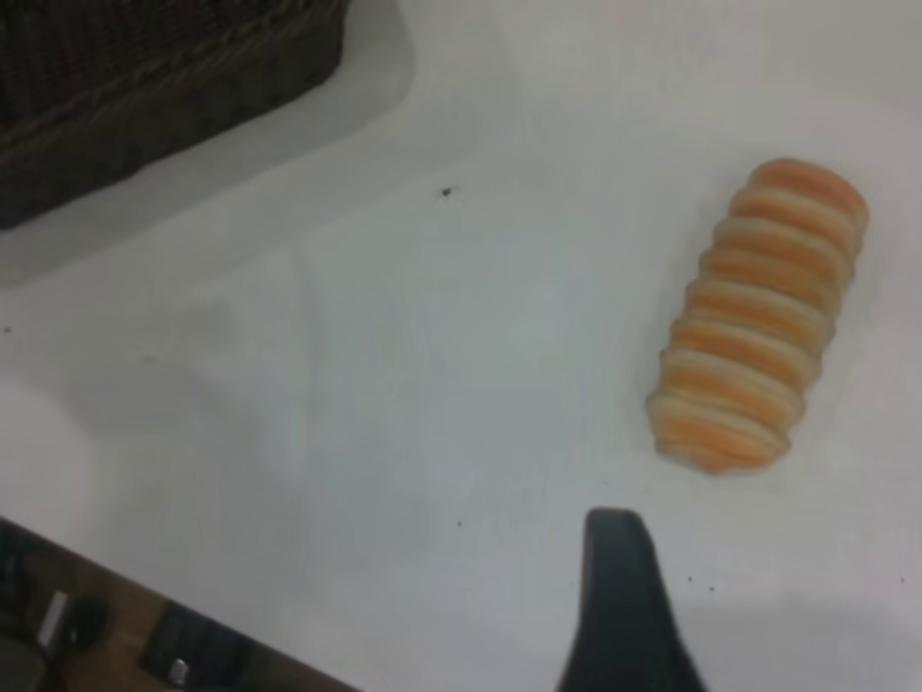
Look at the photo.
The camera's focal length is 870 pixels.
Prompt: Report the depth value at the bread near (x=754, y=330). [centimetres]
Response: 37.4 centimetres

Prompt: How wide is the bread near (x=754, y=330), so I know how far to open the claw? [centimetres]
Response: 6.2 centimetres

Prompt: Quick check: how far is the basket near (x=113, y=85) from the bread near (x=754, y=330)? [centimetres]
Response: 32.5 centimetres

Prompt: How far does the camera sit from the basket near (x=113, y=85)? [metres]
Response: 0.434 metres

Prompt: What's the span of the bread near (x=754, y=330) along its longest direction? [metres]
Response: 0.145 metres

